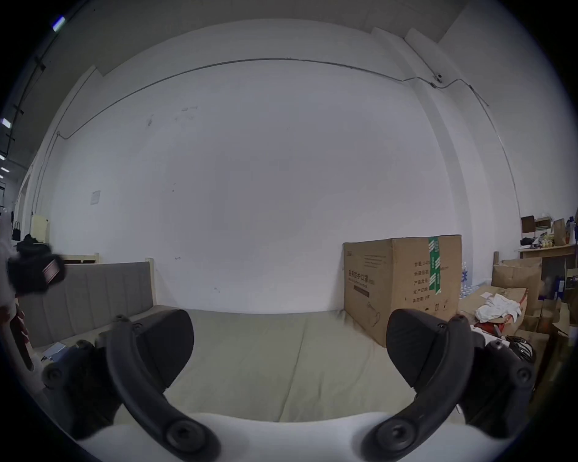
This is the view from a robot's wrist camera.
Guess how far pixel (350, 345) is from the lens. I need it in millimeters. 659 millimeters.
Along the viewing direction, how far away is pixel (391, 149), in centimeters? 133.9 centimeters.
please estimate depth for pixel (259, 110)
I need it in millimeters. 1321 millimeters.
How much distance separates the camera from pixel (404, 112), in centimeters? 139.9 centimeters.
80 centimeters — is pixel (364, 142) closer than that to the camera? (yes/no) No.
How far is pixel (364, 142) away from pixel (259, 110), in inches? 39.4 inches.
